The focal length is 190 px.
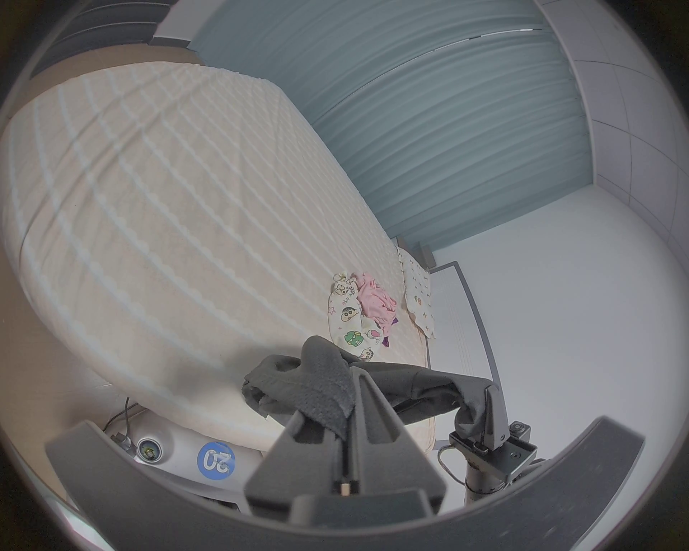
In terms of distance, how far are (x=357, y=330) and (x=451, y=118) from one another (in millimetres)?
1698

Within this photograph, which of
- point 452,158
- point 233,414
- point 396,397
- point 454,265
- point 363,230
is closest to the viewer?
point 396,397

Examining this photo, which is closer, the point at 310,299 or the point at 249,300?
the point at 249,300

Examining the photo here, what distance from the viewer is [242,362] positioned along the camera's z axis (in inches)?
10.95

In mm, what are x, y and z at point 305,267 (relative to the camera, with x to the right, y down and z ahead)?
(-106, -22, 514)

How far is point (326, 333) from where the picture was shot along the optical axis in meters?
0.490

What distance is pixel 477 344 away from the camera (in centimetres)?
103.6

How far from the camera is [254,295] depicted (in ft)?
1.147

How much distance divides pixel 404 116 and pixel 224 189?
1487 millimetres

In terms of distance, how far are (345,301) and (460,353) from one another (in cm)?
104.6

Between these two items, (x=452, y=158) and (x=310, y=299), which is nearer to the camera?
(x=310, y=299)

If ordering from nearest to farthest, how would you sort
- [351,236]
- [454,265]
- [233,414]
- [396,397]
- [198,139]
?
[396,397]
[233,414]
[198,139]
[351,236]
[454,265]

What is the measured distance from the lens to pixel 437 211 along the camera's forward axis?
1.634m

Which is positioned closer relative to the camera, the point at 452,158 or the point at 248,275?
the point at 248,275

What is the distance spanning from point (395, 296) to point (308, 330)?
2.455 feet

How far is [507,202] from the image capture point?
1.394m

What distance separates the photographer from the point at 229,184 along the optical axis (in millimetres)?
373

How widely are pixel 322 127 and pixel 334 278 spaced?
54.77 inches

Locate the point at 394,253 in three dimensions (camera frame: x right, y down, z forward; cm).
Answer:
(40.2, -16.9, 143.6)

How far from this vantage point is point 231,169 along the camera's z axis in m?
0.391

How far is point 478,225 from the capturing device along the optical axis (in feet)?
5.347

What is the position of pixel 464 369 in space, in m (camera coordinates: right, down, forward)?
(0.779, 0.602, 0.983)

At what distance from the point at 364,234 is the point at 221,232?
80.4 cm
